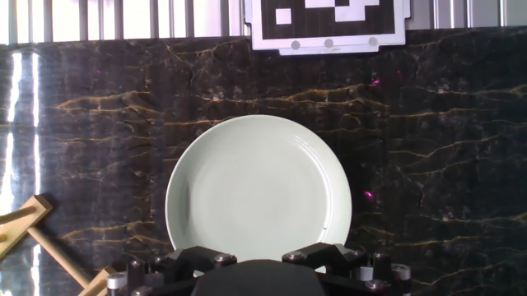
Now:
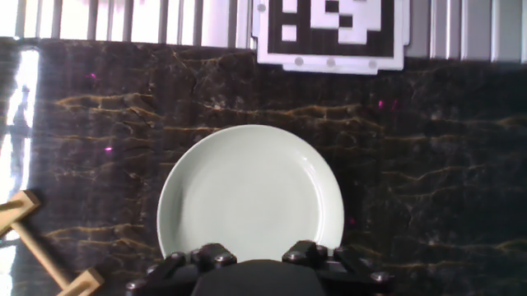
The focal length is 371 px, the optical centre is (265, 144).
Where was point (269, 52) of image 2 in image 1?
[264, 38]
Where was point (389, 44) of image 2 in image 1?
[390, 19]
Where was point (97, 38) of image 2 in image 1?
[90, 38]
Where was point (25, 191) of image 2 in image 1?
[36, 197]
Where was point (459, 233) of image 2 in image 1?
[473, 209]
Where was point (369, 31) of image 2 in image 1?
[367, 7]
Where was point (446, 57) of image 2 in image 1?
[451, 26]
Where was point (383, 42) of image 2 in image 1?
[382, 16]
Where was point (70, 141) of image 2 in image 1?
[74, 144]
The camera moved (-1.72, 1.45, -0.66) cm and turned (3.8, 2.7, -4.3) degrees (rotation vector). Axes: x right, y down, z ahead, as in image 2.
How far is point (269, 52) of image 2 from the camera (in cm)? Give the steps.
In image 1: (264, 38)
Lens distortion: small
With the camera's turn undone = (264, 38) rotated by (-3.8, -2.7, 4.3) degrees = (254, 64)
Parallax in x = 254 − 269 = -15 px
Pixels from centre = 254 − 265 = -11 px
Depth = (focal length × move right − pixels from centre × move ahead) ÷ parallax = (371 × (-1.72) − (-11) × (-0.66)) ÷ (-15) = (-638.12 − 7.26) ÷ (-15) = -645.38 ÷ (-15) = 43.0 cm
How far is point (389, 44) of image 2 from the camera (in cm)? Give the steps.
In image 1: (390, 19)
Lens distortion: small
With the camera's turn undone = (390, 19) rotated by (-3.8, -2.7, 4.3) degrees = (376, 56)
Parallax in x = 376 − 389 = -13 px
Pixels from centre = 376 − 265 = 111 px
Depth = (focal length × move right − pixels from centre × move ahead) ÷ parallax = (371 × (-1.72) − 111 × (-0.66)) ÷ (-13) = (-638.12 − (-73.26)) ÷ (-13) = -564.86 ÷ (-13) = 43.5 cm
